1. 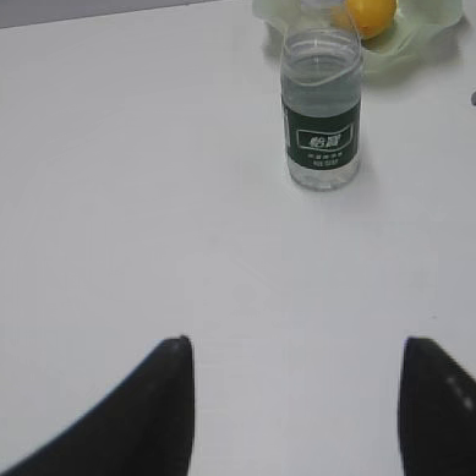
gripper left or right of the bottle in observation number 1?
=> left
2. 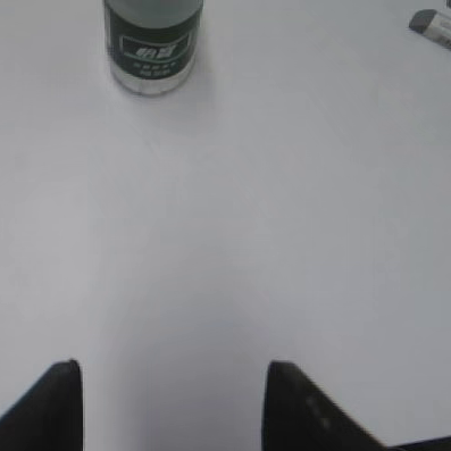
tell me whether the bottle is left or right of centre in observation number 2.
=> left
